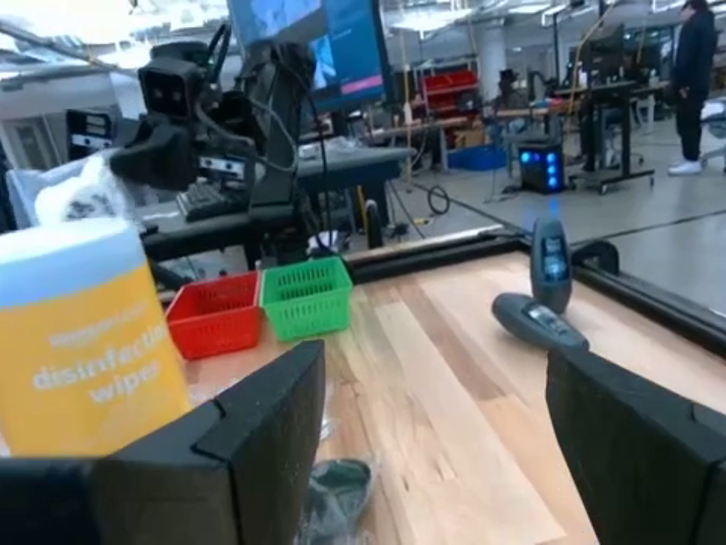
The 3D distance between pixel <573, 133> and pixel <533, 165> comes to 0.700 m.
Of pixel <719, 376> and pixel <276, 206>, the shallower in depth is pixel <719, 376>.
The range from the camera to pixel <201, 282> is 0.720 m.
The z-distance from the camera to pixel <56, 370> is 0.281 m.
